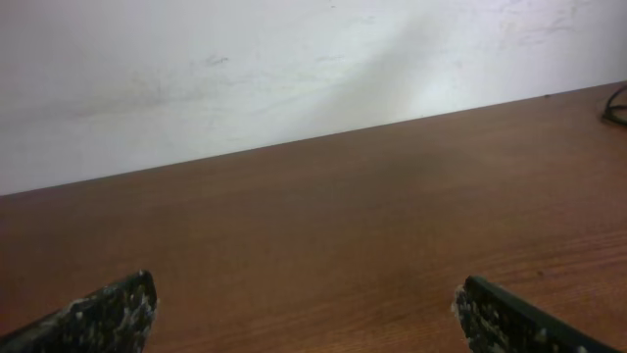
> how much further back is the spot at <579, 35> compared to the spot at <110, 294>
(A) 56.4cm (B) 29.4cm (C) 108.0cm
A
> how much further back is the spot at <488, 129> compared to the spot at <401, 200>
(A) 9.4cm (B) 15.0cm (C) 23.8cm (D) 37.8cm
B
> how much further back is the spot at <176, 46> compared to the spot at <195, 241>
(A) 22.5cm (B) 41.1cm (C) 12.3cm (D) 6.7cm
C
> The spot at <73, 78> — depth?
(A) 96.2cm (B) 52.6cm (C) 15.7cm (D) 28.7cm
B
